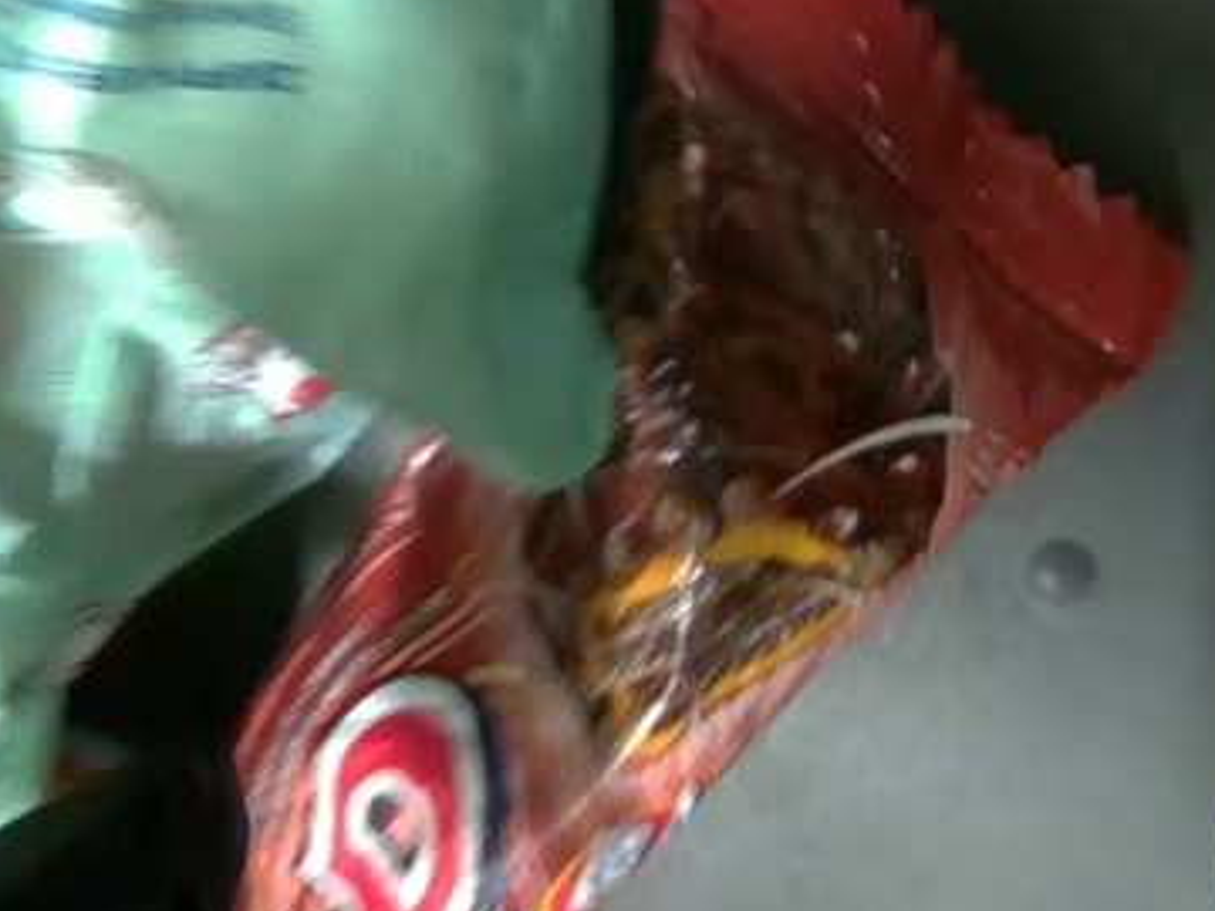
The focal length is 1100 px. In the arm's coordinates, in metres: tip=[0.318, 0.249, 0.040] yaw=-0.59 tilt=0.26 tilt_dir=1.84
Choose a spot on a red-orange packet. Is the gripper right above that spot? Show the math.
Red-orange packet: at (892, 291)
Going straight down, the gripper lands at: (721, 794)
Error right in the picture: about 0.012 m
Error up in the picture: about 0.044 m
Picture right, in the arm's axes = (cos(yaw), sin(yaw)) = (cos(-0.59), sin(-0.59)) = (0.831, -0.556)
Picture up, in the arm's axes = (-sin(yaw), cos(yaw)) = (0.556, 0.831)
Move = error right * picture right + error up * picture up = 0.012 * (0.831, -0.556) + 0.044 * (0.556, 0.831) = (0.034, 0.030) m
Goal = tip + move = (0.318, 0.249) + (0.034, 0.030) = (0.352, 0.279) m
Distance to move = sqrt(0.034^2 + 0.030^2) = 0.045 m
Lined up (within 0.02 m)? 0.045 >= 0.02, so no
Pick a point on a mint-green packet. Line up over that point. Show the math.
Mint-green packet: at (187, 180)
Going straight down, the gripper lands at: (721, 794)
Error right in the picture: about -0.028 m
Error up in the picture: about 0.053 m
Picture right, in the arm's axes = (cos(yaw), sin(yaw)) = (cos(-0.59), sin(-0.59)) = (0.831, -0.556)
Picture up, in the arm's axes = (-sin(yaw), cos(yaw)) = (0.556, 0.831)
Move = error right * picture right + error up * picture up = -0.028 * (0.831, -0.556) + 0.053 * (0.556, 0.831) = (0.006, 0.060) m
Goal = tip + move = (0.318, 0.249) + (0.006, 0.060) = (0.324, 0.309) m
Distance to move = sqrt(0.006^2 + 0.060^2) = 0.060 m
Lined up before the move (within 0.02 m)? 0.060 >= 0.02, so no
